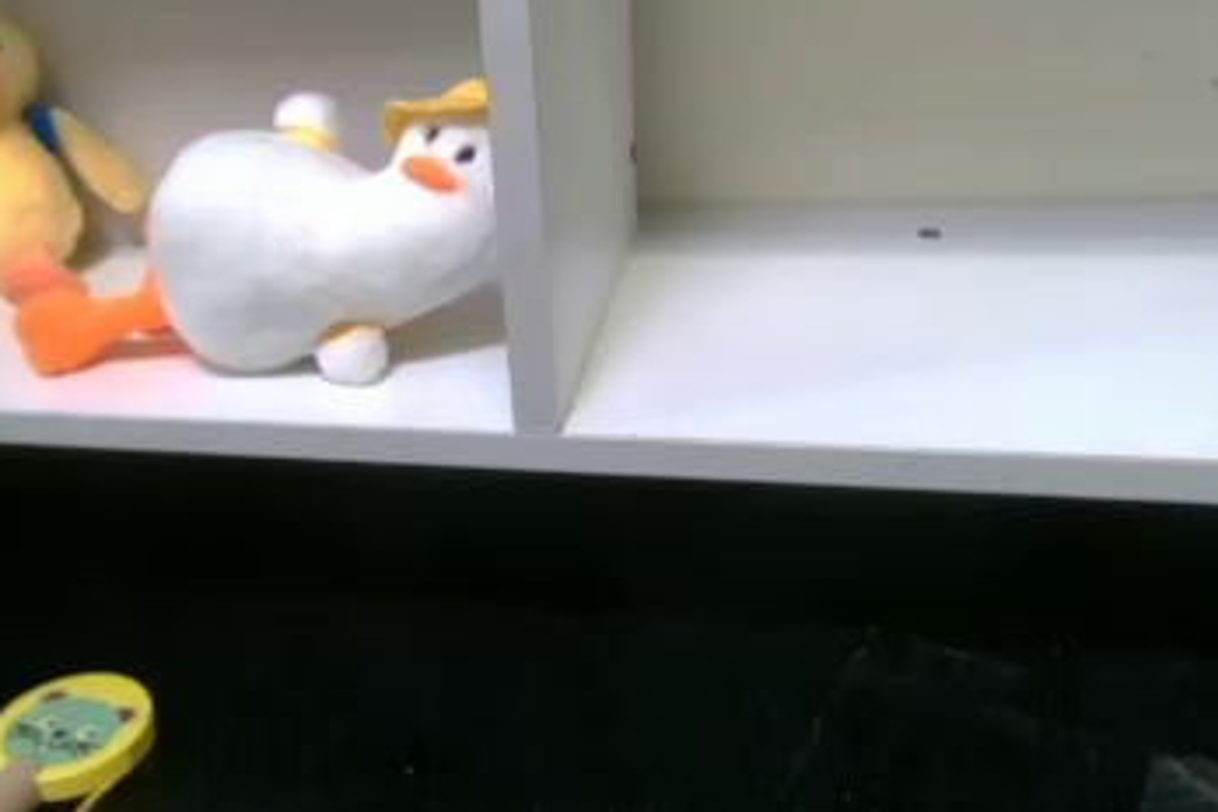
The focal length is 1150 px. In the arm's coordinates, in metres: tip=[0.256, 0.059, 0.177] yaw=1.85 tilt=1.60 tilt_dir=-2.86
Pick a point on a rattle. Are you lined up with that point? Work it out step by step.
Rattle: at (54, 740)
Spot straight below the gripper: below the image
Error right in the image ≈ -0.143 m
Error up in the image ≈ 0.179 m
Image right, in the arm's axes = (cos(yaw), sin(yaw)) = (cos(1.85), sin(1.85)) = (-0.276, 0.961)
Image up, in the arm's axes = (-sin(yaw), cos(yaw)) = (-0.961, -0.276)
Move = error right × image right + error up × image up = -0.143 × (-0.276, 0.961) + 0.179 × (-0.961, -0.276) = (-0.133, -0.187) m
Goal = tip + move = (0.256, 0.059) + (-0.133, -0.187) = (0.123, -0.128) m
Distance to move = √((-0.133)² + (-0.187)²) = 0.229 m
Lined up (within 0.02 m)? 0.229 ≥ 0.02, so no
